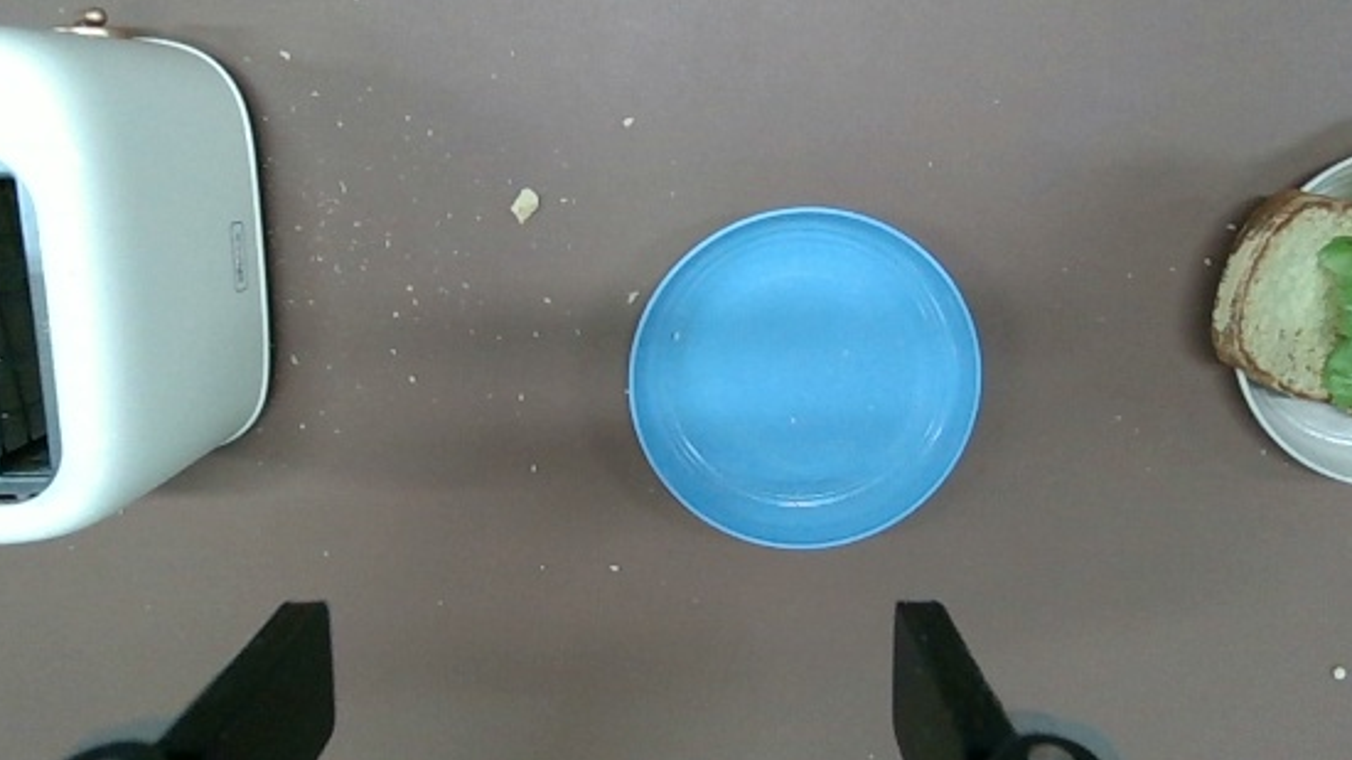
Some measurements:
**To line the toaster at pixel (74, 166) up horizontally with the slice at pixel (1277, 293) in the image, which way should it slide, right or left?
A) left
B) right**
B)

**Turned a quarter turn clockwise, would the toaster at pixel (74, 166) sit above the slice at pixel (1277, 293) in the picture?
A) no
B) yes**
B)

